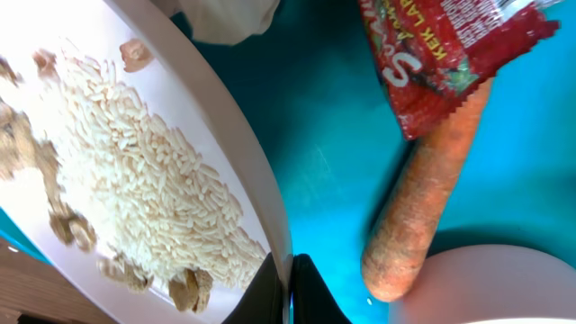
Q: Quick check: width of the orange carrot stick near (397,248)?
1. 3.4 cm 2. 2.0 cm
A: 2
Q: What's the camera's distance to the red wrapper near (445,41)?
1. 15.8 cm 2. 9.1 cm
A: 2
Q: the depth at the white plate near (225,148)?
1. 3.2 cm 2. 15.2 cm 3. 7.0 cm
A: 3
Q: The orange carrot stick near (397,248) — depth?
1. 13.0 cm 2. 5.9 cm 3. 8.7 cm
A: 1
